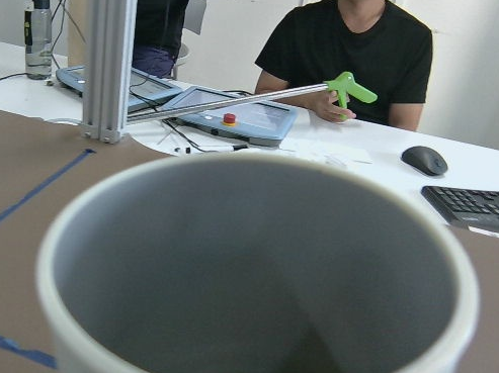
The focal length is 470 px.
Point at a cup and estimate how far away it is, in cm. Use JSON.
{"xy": [232, 279], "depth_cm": 13.0}
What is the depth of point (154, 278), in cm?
12.3
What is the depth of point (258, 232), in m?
0.124
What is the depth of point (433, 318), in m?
0.092
